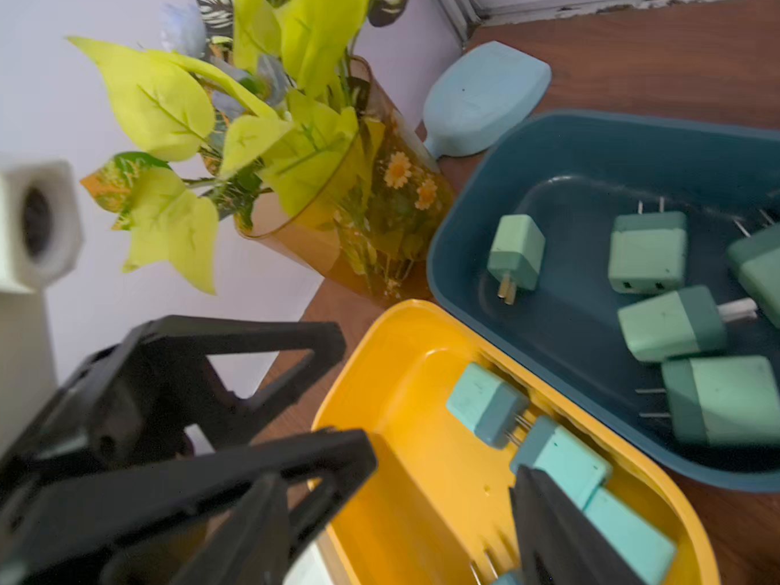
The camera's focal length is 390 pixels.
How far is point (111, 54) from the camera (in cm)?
19.2
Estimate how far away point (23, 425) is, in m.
0.115
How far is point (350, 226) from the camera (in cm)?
31.0
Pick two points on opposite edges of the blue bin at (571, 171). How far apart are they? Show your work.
Physical size ≈ 17.9 cm
Edges: (658, 461), (697, 123)
Apparent size = √((697 − 658)² + (461 − 123)²) = 340 px
